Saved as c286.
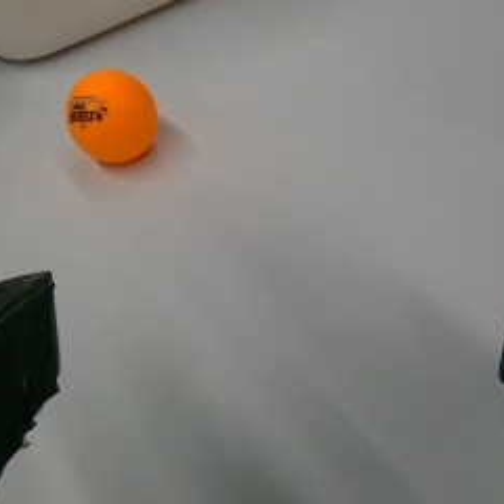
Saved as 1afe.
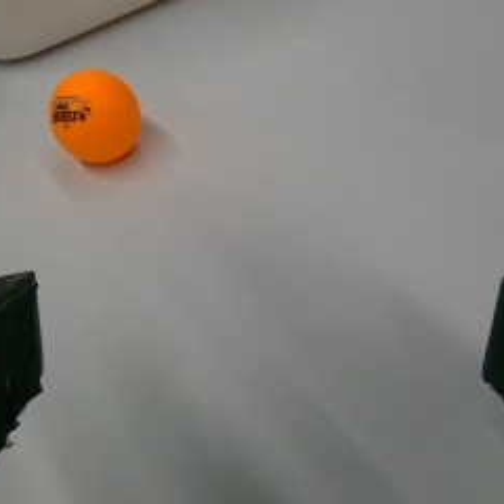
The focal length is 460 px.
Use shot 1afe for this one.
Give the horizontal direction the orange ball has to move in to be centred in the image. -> Right
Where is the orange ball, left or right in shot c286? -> Left
